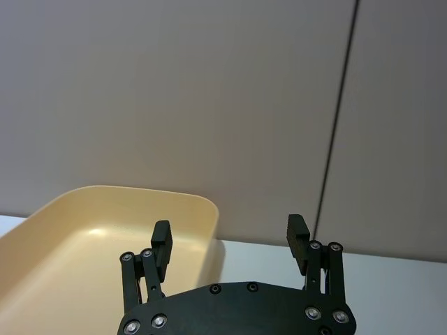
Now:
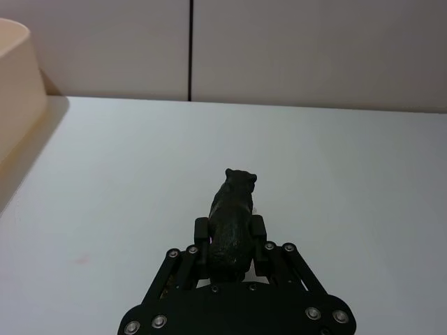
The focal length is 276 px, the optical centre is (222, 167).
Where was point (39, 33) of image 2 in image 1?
[215, 203]
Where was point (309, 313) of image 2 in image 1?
on the gripper
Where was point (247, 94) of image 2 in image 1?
[365, 249]
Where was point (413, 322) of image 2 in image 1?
out of view
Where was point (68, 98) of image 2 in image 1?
[223, 242]
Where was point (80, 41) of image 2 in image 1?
[240, 208]
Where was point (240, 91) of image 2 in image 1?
[358, 246]
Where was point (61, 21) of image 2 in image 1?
[231, 198]
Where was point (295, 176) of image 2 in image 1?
out of view
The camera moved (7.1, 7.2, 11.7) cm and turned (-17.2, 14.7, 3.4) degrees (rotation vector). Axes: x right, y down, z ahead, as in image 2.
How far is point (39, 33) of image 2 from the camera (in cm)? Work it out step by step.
Same point in image 1: (215, 203)
Lens distortion: small
Corrected for the turn = (215, 203) rotated by (17.2, -14.7, -3.4) degrees = (141, 121)
Disparity in x = 141 - 39 = 102 px
Pixels from centre = 141 - 222 = -81 px
Depth = (focal length * move right - pixels from centre * move ahead) / disparity = (276 * 7.1 - (-81) * 11.7) / 102 = (1959.6 - (-947.7)) / 102 = 2907.3 / 102 = 28.5 cm
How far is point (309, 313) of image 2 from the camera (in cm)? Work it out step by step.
Same point in image 1: it moves with the camera, so can't triangulate
Estimated depth: about 10.0 cm
